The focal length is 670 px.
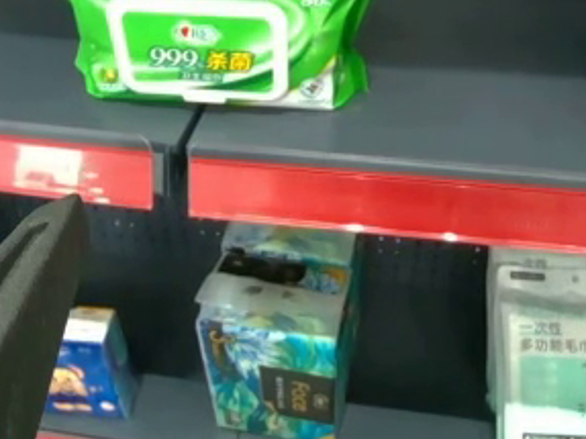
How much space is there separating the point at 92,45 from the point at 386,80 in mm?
212

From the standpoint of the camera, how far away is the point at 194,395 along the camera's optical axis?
2.418ft

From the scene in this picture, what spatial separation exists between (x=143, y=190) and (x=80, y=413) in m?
0.36

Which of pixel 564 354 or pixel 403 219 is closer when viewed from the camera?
pixel 403 219

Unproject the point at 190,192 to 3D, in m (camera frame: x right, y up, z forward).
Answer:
(-0.067, 0.016, 0.443)

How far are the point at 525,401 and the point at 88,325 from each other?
0.45 metres

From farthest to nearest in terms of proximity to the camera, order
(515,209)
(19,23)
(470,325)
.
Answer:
(470,325) → (19,23) → (515,209)

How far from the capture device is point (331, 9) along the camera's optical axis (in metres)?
0.42

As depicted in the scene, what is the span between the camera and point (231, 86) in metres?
0.46

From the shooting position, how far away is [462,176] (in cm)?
42.2

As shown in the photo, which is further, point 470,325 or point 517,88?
point 470,325

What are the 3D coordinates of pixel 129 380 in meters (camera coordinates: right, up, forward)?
(-0.176, -0.176, 0.715)

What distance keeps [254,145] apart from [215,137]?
2.9 centimetres

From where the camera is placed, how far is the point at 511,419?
0.67 meters

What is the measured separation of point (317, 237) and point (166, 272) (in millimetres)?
249

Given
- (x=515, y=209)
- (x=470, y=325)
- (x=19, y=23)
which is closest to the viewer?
(x=515, y=209)

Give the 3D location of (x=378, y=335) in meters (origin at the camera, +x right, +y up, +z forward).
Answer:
(0.103, -0.141, 0.795)

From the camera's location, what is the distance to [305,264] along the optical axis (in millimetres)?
639

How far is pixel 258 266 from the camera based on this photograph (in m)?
0.63

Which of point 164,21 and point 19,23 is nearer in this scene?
point 164,21

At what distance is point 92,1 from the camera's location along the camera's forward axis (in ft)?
1.40

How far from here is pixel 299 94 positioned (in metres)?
0.47

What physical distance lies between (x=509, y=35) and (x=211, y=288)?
1.113ft
